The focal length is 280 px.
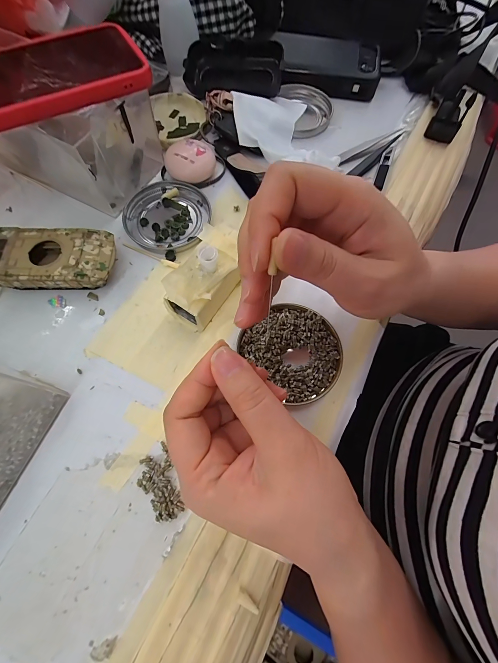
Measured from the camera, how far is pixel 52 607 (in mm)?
164

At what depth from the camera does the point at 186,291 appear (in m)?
0.200

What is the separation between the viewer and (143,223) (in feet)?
0.860

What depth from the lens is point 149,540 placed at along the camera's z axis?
177 mm

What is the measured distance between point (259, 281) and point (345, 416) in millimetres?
133

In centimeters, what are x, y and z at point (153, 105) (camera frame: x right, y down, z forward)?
(-10.9, -25.9, 31.7)

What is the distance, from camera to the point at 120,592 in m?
0.167

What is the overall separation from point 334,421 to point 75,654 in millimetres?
205

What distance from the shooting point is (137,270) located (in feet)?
0.808

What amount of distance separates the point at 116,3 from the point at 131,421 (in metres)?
0.450

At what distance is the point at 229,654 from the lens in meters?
0.155

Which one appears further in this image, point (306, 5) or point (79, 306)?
point (306, 5)

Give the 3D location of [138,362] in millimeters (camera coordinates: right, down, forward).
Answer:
(-86, 24, 217)

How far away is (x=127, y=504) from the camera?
7.24 inches

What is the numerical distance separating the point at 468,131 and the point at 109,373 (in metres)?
0.473

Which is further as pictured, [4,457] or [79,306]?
[79,306]

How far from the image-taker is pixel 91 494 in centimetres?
18.4

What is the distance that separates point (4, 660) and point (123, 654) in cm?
6.7

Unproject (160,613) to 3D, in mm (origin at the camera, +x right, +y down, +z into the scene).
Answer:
(-51, 162, 160)

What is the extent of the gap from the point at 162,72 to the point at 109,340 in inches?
13.27

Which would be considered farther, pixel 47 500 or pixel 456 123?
pixel 456 123

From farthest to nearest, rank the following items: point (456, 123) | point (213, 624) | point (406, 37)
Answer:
point (406, 37), point (456, 123), point (213, 624)

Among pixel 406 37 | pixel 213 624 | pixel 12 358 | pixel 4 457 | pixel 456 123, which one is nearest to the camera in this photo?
pixel 213 624
